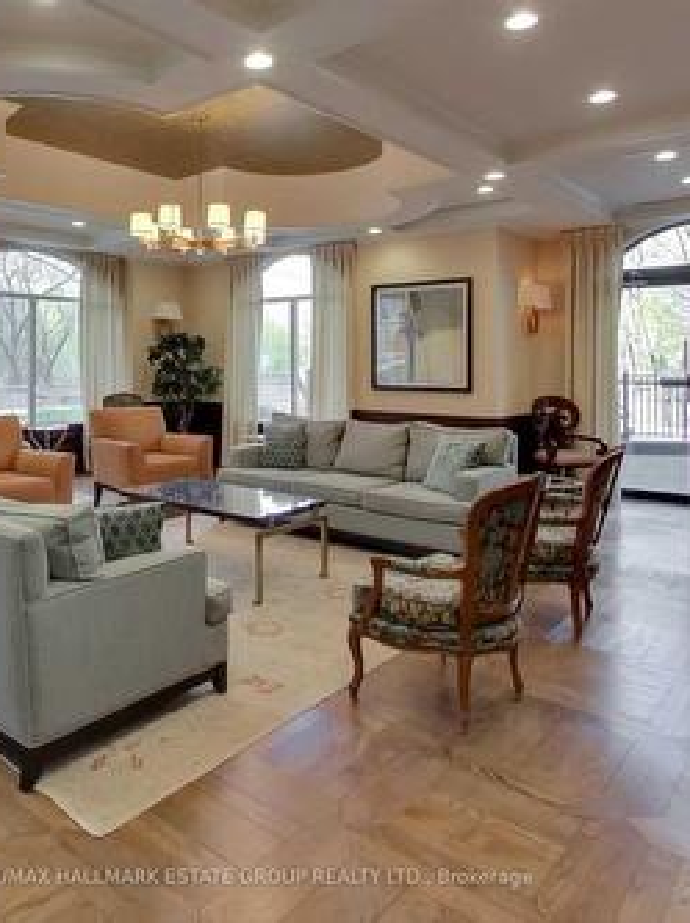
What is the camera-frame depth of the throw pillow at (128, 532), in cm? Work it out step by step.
Opposite edges: (98, 521), (165, 521)
Physical size across the line of sight: about 25.7 cm
Size in pixels = 165 - 98 = 67 px
Focal length: about 780 px
Depth = focal length * physical size / size in pixels = 780 * 25.7 / 67 = 299.2 cm
